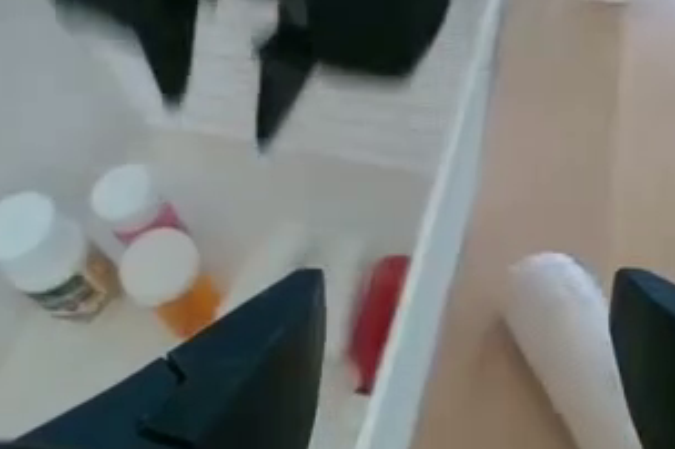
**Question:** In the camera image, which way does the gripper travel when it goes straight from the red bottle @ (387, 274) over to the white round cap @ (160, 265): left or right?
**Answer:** left

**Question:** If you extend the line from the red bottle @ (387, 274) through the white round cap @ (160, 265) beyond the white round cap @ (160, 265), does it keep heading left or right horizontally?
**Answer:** left

